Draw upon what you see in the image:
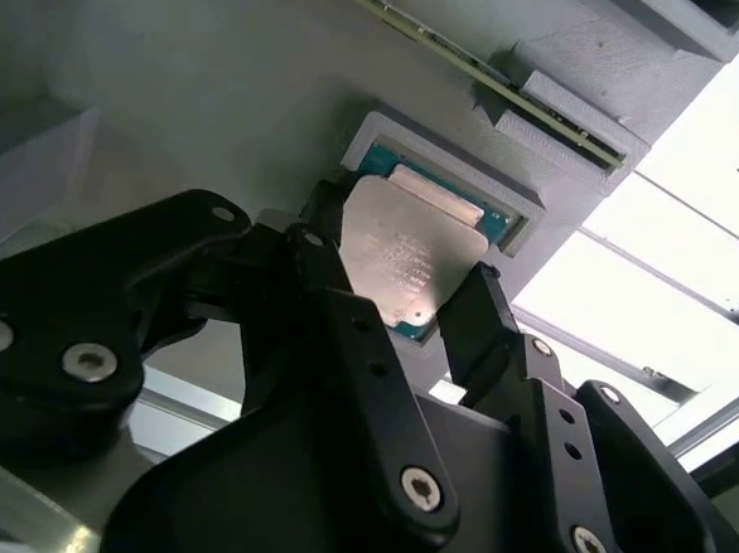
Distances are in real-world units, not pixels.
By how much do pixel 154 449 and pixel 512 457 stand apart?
0.666ft

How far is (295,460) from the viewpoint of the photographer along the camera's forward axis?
0.067 m

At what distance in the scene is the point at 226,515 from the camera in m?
0.056

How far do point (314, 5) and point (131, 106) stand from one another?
60 millimetres

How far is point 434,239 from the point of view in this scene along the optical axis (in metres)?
0.141

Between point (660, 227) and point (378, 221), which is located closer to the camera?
point (378, 221)

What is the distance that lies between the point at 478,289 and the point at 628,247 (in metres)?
0.062

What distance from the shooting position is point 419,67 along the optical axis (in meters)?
0.131

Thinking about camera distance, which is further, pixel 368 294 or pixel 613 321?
pixel 613 321

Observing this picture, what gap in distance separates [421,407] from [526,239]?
7.9 centimetres

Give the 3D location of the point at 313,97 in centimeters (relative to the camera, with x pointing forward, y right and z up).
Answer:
(13.7, -1.5, 5.0)

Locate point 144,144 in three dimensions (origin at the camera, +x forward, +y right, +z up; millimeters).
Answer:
(147, -67, 39)

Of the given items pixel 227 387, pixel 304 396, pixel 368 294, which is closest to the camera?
pixel 304 396

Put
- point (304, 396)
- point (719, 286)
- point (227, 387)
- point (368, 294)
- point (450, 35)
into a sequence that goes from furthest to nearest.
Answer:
point (227, 387), point (719, 286), point (368, 294), point (450, 35), point (304, 396)

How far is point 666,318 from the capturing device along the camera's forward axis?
18.0 cm

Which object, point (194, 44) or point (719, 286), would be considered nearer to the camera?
point (194, 44)

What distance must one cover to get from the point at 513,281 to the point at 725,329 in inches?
3.40

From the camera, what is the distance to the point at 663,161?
14.9cm

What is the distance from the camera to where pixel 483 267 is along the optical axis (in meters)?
0.147

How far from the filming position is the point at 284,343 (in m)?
0.093

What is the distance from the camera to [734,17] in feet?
0.332

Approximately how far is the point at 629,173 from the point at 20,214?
168 millimetres

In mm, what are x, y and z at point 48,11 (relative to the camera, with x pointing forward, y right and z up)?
(128, -84, 69)
